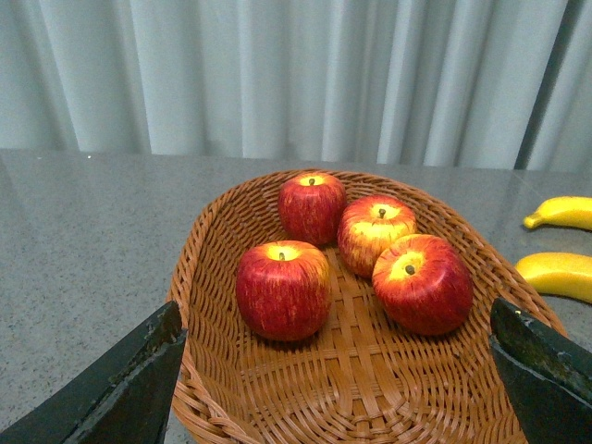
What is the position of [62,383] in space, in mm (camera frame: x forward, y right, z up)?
(251, -160, -107)

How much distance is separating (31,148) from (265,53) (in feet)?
1.542

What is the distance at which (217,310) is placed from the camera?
0.895 ft

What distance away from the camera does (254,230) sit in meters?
0.385

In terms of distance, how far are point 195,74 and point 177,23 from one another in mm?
80

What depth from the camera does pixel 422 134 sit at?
2.170 feet

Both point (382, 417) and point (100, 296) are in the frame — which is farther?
point (100, 296)

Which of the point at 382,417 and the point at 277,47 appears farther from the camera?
the point at 277,47

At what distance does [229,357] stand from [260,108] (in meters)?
0.465

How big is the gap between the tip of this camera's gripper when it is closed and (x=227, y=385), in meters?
0.152

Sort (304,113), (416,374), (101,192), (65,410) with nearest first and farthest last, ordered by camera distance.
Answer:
(65,410) → (416,374) → (101,192) → (304,113)

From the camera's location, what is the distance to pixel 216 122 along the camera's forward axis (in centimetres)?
69.6

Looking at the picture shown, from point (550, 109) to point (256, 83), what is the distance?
18.96 inches

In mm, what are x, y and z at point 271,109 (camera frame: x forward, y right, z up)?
(625, -41, 200)

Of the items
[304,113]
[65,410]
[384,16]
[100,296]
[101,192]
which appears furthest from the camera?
[304,113]

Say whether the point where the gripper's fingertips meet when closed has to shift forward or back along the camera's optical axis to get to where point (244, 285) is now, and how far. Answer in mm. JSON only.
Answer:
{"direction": "forward", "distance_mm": 143}

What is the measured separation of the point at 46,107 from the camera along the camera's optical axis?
672mm

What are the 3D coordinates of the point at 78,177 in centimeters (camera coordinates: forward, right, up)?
(56.7, -33.6, 7.8)

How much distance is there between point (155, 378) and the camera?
0.268 feet

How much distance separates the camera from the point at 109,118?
66.1 centimetres

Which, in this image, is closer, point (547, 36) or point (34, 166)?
point (547, 36)

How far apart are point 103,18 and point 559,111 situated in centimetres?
75.7

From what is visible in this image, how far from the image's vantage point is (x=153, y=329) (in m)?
0.082

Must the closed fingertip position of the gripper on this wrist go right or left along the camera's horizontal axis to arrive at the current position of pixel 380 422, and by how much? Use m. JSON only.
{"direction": "right", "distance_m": 0.042}

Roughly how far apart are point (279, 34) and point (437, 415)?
0.557 m

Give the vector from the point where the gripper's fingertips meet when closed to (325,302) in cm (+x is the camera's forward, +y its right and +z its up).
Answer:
(14.9, 1.1, -2.9)

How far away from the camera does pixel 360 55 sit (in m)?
0.590
